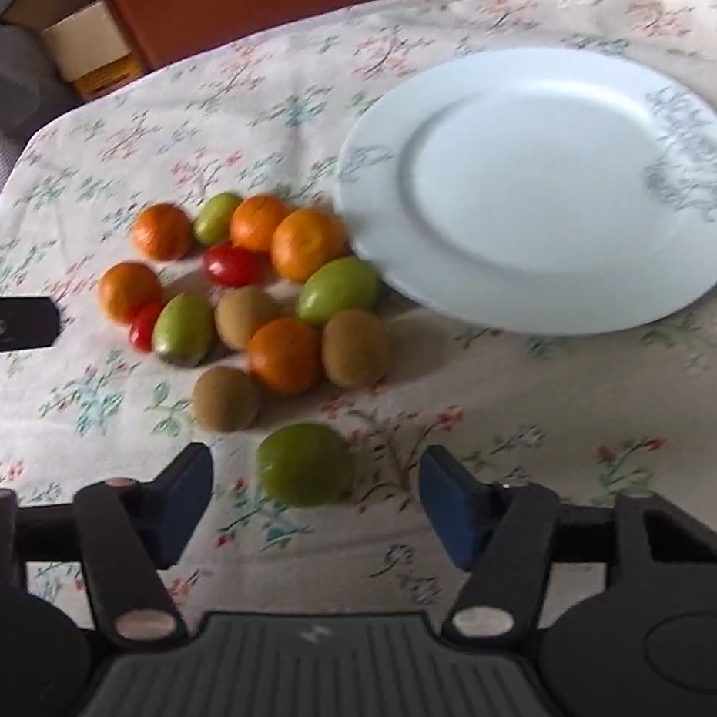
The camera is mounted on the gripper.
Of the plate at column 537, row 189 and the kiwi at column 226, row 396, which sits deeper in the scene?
The plate
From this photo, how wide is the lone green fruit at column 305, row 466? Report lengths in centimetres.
~3.3 centimetres
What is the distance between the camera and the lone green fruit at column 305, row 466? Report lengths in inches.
~7.2 inches
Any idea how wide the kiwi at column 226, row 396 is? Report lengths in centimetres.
~2.7 centimetres
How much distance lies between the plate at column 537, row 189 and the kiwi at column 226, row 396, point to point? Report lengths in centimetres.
~16.7 centimetres
